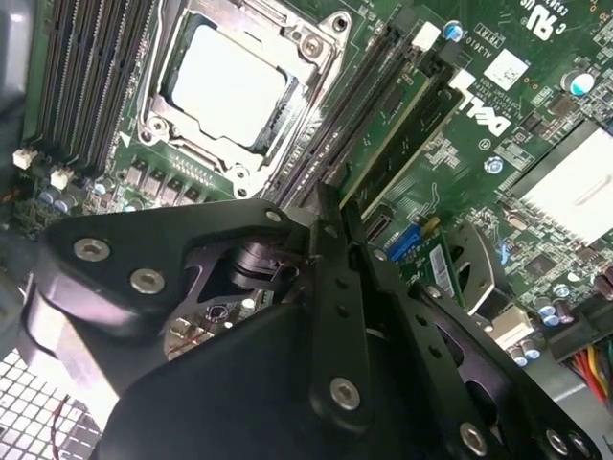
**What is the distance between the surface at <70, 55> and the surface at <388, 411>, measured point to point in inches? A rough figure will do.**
8in

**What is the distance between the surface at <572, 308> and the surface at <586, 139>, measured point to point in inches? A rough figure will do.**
4in

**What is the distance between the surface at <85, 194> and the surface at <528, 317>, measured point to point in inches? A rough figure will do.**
10in

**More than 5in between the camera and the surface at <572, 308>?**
Yep

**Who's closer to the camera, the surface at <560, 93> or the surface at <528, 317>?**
The surface at <560, 93>

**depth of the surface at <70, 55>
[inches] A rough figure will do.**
7in

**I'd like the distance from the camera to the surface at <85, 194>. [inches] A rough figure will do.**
9in

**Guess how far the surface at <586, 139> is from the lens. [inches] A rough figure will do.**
6in

